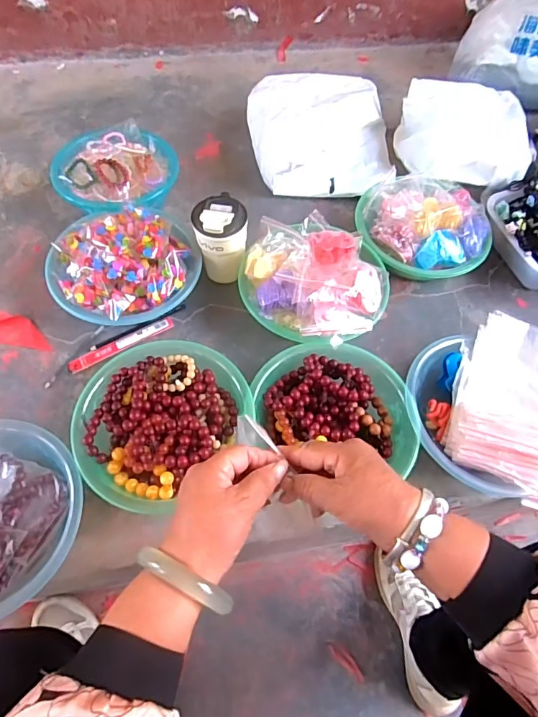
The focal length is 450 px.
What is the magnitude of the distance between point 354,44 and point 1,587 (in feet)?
4.74

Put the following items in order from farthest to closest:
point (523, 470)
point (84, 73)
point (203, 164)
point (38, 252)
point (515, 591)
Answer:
1. point (84, 73)
2. point (203, 164)
3. point (38, 252)
4. point (523, 470)
5. point (515, 591)

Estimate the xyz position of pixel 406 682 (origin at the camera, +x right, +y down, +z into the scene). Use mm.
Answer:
(211, 497, 696)

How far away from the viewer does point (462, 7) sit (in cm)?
122.8

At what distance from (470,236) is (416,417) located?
351 mm

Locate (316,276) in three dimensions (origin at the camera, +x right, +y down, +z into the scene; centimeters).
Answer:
(7.3, -12.6, 70.3)

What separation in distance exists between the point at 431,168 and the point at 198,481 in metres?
0.84

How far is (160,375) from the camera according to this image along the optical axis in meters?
0.65

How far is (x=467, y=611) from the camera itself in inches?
12.57

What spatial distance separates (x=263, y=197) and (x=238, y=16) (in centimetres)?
57.2

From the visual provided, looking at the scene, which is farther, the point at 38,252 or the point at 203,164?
the point at 203,164

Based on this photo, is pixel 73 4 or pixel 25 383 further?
pixel 73 4

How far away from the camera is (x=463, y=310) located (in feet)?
2.71

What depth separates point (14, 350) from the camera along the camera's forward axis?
72.9 cm

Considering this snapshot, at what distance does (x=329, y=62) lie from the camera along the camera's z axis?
121.8 centimetres

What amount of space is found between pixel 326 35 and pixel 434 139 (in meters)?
0.54

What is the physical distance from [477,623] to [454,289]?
64.2 cm

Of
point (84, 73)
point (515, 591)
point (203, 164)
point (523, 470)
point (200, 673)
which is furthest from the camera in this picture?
point (84, 73)

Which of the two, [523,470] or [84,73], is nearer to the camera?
[523,470]

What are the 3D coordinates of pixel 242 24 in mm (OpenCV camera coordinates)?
(-69, -852, 1157)

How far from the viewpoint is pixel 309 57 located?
1.24 m

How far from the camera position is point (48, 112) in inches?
40.71

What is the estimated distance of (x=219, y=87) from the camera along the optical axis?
1.10 m
